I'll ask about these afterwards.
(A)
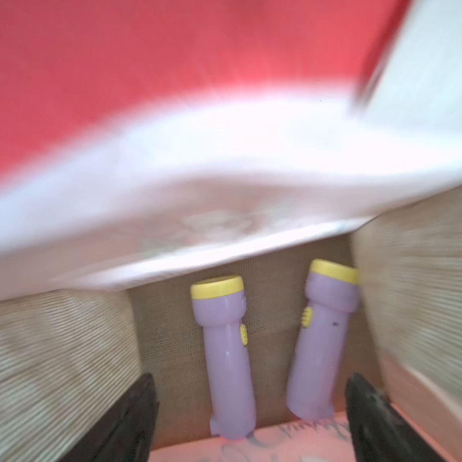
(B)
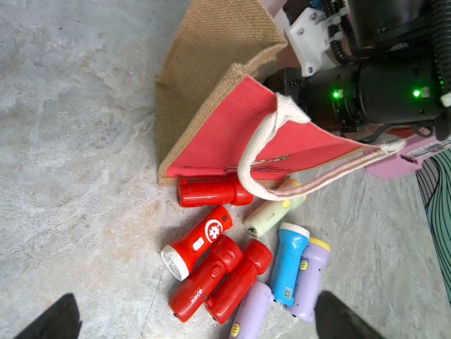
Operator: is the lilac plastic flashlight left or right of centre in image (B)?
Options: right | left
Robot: right
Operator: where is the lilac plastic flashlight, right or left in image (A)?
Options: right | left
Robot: right
